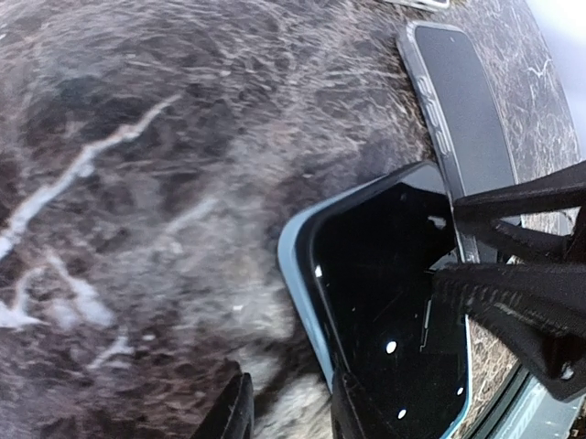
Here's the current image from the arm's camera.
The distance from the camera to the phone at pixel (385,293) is 10 centimetres.
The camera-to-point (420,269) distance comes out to 11 centimetres.
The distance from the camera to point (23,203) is 7 centimetres.
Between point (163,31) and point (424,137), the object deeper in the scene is point (424,137).
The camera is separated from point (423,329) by 11 centimetres.
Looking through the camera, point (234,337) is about 10 centimetres away.
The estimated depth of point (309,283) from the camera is 9 centimetres.
